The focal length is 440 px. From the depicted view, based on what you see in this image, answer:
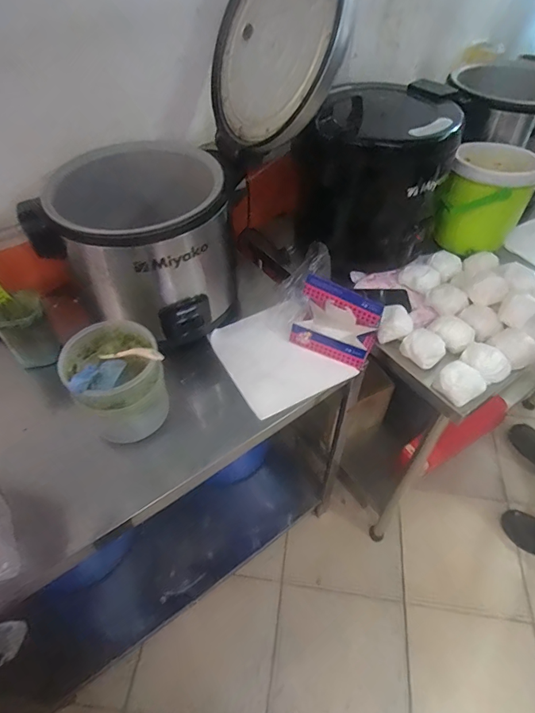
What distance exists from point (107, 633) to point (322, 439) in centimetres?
84.7

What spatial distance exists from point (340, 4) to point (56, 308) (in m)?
0.87

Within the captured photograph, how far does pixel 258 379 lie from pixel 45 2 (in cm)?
68.7

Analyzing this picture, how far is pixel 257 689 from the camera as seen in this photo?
125.3cm

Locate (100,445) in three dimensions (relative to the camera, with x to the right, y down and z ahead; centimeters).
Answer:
(-32.6, 17.3, 85.3)

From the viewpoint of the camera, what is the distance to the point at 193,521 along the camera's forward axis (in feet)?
4.58

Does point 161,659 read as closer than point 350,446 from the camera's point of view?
Yes

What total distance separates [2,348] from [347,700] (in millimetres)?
1307

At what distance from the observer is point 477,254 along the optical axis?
3.730ft

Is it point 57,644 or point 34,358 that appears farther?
point 57,644

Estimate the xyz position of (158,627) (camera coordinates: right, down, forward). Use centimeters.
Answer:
(-31.3, 77.9, 126.6)

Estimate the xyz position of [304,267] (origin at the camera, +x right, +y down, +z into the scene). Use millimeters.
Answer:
(87, -209, 1021)

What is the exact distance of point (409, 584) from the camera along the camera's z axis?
146.7 centimetres

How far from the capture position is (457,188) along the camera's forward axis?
3.580 ft

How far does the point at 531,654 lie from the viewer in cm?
128.1

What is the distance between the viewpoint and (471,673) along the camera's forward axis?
129.3 centimetres

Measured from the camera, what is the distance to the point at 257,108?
0.87 metres

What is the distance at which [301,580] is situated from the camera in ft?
4.74

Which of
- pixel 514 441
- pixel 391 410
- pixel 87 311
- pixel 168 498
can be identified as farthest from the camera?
pixel 514 441

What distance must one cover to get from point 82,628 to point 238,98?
1.42m

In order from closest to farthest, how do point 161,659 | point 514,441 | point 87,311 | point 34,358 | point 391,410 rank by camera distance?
point 34,358 < point 87,311 < point 161,659 < point 391,410 < point 514,441

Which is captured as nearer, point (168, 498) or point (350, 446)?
point (168, 498)

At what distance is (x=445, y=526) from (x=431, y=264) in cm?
94.0
